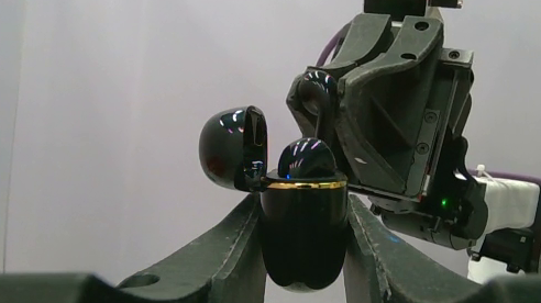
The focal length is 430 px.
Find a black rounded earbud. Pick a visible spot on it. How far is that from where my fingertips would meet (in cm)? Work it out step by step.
Where the fingertips would meet: at (305, 202), depth ≈ 14.9 cm
Black rounded earbud: at (233, 137), depth ≈ 10.5 cm
Ahead = object depth - fingertip depth = 10.5 - 14.9 = -4.4 cm
Right of the fingertips ≈ -1.7 cm
Down from the fingertips ≈ -2.1 cm
Straight-line distance = √(ahead² + right² + down²) = √((-4.4)² + (-1.7)² + (-2.1)²) = 5.2 cm
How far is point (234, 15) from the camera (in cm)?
75.5
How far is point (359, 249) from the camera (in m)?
0.095
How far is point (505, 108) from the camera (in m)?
0.717
